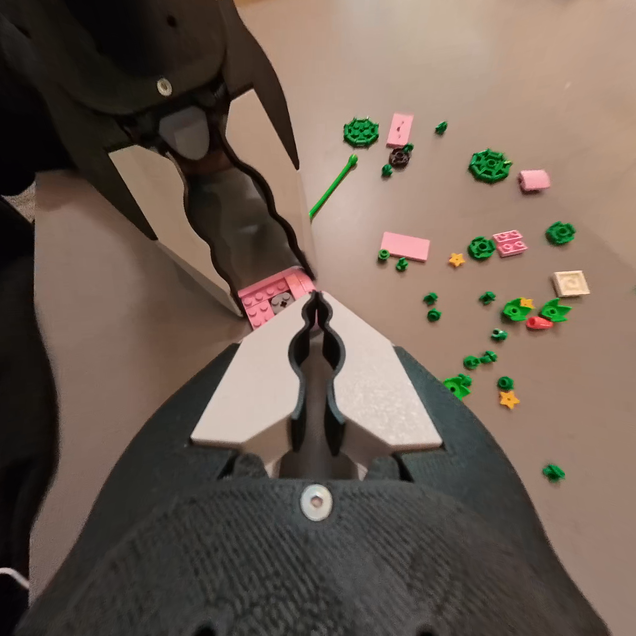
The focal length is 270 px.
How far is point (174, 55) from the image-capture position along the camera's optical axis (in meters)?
0.113

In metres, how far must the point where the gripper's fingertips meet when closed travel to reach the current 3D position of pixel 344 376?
0.078

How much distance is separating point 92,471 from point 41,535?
3.8 cm

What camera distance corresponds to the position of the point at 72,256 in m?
0.203

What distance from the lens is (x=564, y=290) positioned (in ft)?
0.555

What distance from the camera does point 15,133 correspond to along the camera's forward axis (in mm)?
209

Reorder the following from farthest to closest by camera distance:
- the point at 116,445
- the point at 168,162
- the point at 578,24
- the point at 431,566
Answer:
1. the point at 578,24
2. the point at 116,445
3. the point at 168,162
4. the point at 431,566

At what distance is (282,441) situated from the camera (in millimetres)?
70

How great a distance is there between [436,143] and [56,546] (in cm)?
36.4

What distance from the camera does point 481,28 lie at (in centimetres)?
25.0

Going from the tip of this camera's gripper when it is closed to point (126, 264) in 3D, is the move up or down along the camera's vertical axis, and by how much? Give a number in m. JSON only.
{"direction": "up", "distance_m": 0.025}

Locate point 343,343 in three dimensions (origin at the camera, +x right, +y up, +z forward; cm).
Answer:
(0.9, -0.9, 9.6)

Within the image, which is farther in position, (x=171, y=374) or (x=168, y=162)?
(x=171, y=374)

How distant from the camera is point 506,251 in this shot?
179 millimetres

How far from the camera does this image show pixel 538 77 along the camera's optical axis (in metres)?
0.228

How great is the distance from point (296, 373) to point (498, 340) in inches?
5.67

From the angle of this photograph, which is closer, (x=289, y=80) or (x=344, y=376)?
(x=344, y=376)

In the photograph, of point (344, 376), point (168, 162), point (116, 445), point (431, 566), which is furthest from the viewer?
point (116, 445)

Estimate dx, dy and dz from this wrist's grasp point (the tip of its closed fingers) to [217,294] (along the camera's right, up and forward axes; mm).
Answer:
(-62, 0, 11)

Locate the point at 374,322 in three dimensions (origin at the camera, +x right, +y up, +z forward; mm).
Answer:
(37, -3, 174)

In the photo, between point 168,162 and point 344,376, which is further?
point 168,162

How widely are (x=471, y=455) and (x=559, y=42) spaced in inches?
14.84

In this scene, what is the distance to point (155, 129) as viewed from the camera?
12.7 cm

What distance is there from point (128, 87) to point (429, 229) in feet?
0.597

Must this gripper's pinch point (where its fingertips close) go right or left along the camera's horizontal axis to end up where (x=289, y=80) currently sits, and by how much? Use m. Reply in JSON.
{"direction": "left", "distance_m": 0.027}

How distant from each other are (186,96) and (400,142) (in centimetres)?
16.0

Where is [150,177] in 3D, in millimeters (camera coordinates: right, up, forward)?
(-81, 68, 129)
